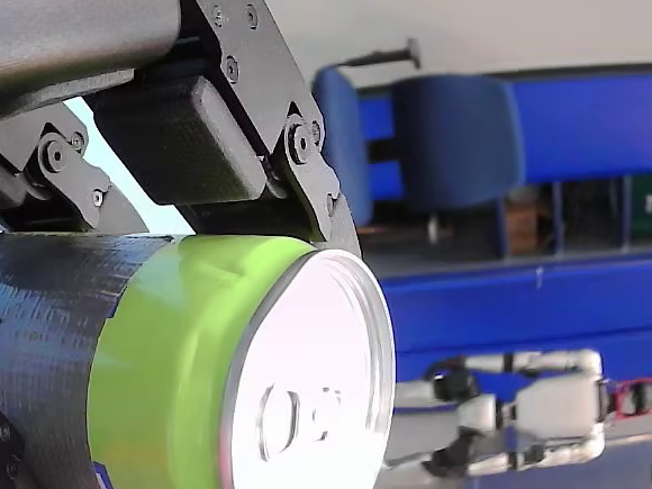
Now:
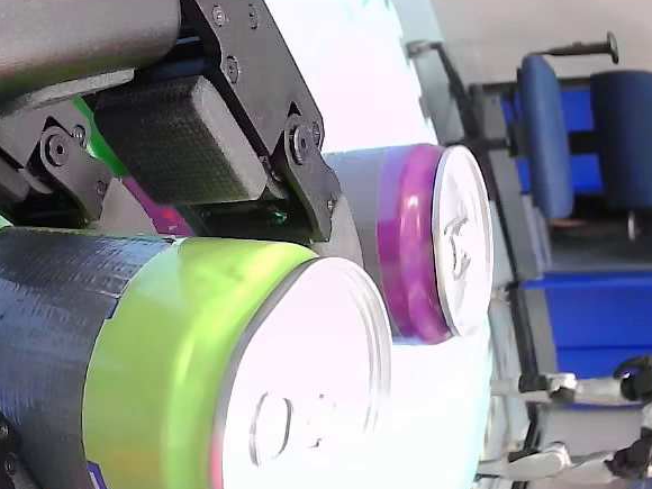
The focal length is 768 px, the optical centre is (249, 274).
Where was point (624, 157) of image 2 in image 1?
[426, 162]
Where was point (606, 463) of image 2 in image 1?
[424, 464]
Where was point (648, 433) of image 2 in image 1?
[467, 432]
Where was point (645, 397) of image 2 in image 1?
[460, 397]
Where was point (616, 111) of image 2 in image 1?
[417, 117]
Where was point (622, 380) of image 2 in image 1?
[434, 381]
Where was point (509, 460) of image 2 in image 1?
hidden
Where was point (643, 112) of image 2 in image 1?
[447, 117]
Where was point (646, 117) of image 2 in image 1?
[451, 121]
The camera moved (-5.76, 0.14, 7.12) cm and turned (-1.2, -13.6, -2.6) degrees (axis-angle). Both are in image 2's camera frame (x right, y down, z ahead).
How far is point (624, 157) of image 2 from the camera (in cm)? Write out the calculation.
Same point in image 1: (426, 162)
Lens distortion: too large to triangulate
Depth ~ 206.9 cm
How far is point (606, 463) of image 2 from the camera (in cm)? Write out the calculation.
Same point in image 1: (424, 464)
Lens distortion: too large to triangulate
Depth ~ 197.9 cm
